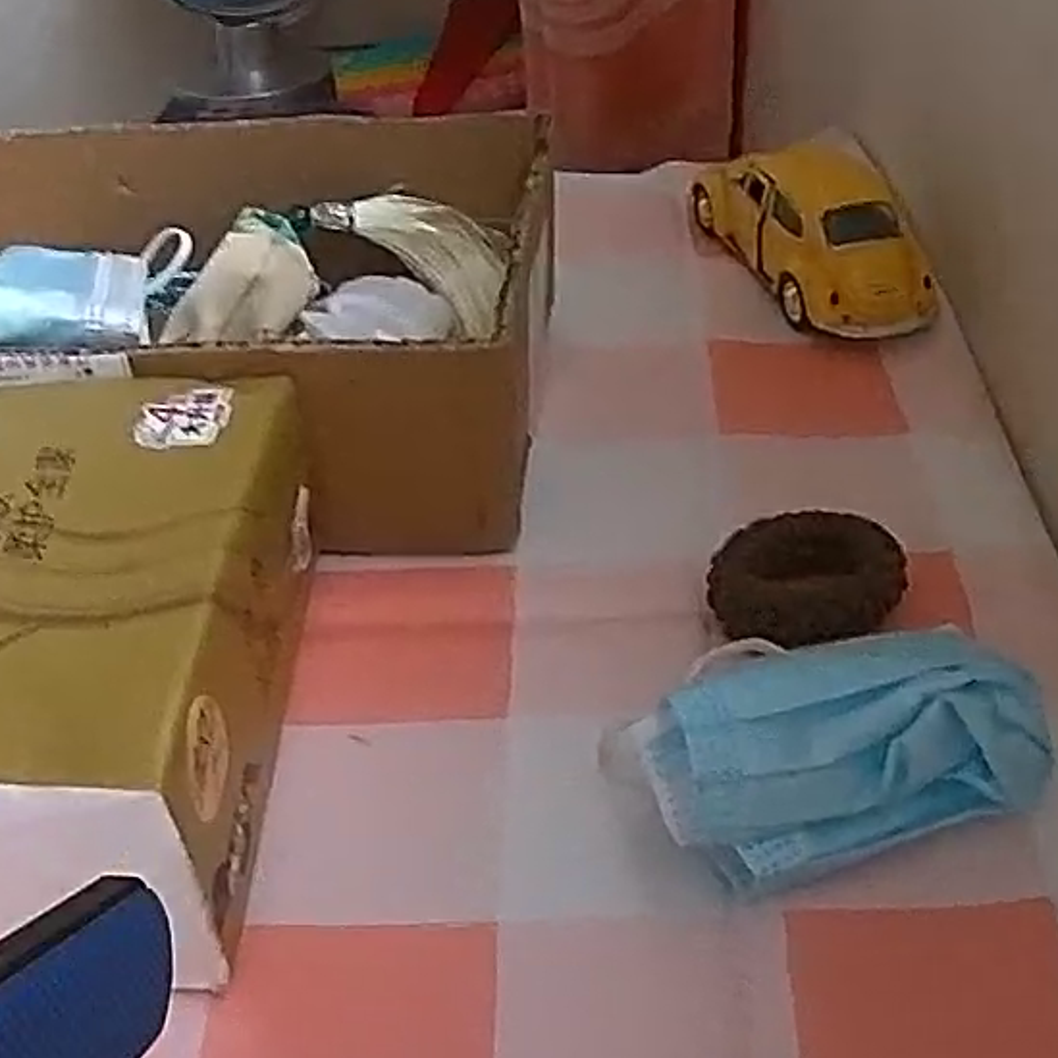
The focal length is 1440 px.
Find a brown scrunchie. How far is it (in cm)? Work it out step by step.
Pixel: (798, 581)
Endpoints: (708, 579), (906, 579)
Apparent size = 906 - 708 = 198 px
True size: about 4.6 cm
Distance from the camera = focal length * true size / apparent size = 1440 * 4.6 / 198 = 33.5 cm
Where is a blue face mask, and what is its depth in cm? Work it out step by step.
Pixel: (798, 764)
Endpoints: (806, 649), (872, 852)
Apparent size = sqrt((872 - 806)^2 + (852 - 649)^2) = 213 px
True size: about 4.2 cm
Distance from the camera = focal length * true size / apparent size = 1440 * 4.2 / 213 = 28.4 cm
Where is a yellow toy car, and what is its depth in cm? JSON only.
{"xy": [808, 216], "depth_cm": 44.5}
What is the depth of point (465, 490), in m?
0.350
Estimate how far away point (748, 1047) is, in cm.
24.9
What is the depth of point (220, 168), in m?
0.431
